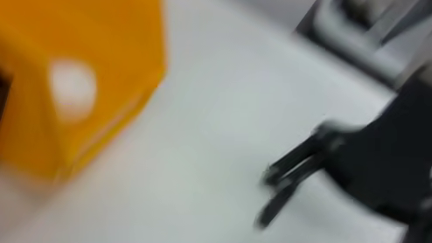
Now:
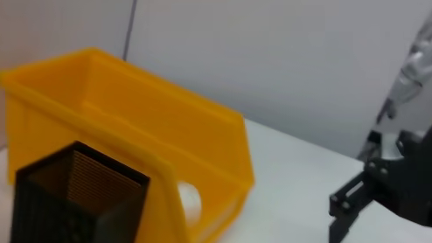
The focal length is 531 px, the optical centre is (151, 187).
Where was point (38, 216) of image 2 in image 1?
out of view
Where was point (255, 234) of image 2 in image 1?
[160, 130]
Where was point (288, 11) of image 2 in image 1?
out of view
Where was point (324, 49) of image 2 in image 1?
out of view
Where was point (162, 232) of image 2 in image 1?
[32, 138]
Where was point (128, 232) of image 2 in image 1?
out of view
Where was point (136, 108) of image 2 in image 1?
out of view
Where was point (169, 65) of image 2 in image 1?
out of view
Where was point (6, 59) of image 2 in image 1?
out of view
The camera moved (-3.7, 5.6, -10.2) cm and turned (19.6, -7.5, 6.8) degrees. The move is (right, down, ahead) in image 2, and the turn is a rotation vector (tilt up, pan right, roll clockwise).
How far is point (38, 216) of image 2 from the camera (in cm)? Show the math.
Same point in image 1: out of view, so can't triangulate
Estimated depth ≈ 37.1 cm
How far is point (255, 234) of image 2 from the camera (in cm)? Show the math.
Same point in image 1: (160, 130)
Lens distortion: small
With the camera's turn undone = (160, 130) rotated by (-19.6, 7.5, -6.8) degrees = (236, 309)
Shift in y = 309 − 234 = 75 px
Pixels from centre = 309 − 187 = 122 px
Depth = (focal length × move down − pixels from centre × move ahead) / shift = (531 × 5.6 − 122 × (-10.2)) / 75 = (2973.6 − (-1244.4)) / 75 = 4218 / 75 = 56.2 cm
